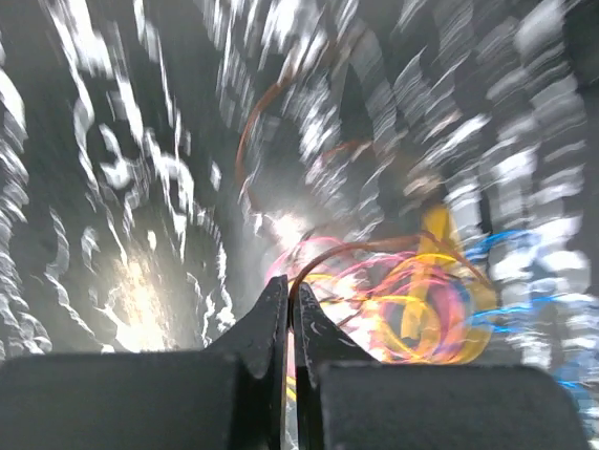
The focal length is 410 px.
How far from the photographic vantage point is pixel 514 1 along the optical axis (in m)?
0.303

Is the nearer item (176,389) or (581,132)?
(176,389)

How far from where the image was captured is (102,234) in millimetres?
264

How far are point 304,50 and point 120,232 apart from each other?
0.172 m

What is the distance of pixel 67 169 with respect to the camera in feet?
0.848

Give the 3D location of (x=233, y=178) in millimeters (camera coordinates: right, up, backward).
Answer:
(-44, 31, -276)

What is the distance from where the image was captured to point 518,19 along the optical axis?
304mm

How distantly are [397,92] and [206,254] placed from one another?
0.573 ft

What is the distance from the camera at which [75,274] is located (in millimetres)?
262

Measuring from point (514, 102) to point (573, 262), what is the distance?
0.136m

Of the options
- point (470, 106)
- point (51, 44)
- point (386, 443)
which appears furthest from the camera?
point (470, 106)

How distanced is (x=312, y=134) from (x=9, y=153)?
7.54 inches

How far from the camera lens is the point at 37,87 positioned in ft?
0.831

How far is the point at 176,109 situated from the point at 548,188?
28.1 cm

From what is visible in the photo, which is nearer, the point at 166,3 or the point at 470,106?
the point at 166,3

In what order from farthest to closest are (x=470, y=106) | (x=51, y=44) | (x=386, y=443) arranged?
(x=470, y=106)
(x=51, y=44)
(x=386, y=443)

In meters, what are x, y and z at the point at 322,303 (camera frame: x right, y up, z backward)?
(0.016, -0.056, -0.291)

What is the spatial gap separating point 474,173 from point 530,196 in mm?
51

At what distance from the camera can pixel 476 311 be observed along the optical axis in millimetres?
311

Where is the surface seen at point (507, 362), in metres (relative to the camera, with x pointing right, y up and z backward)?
(0.165, -0.109, -0.319)

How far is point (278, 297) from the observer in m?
0.119

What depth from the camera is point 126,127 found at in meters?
0.263

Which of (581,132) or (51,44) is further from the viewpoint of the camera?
(581,132)
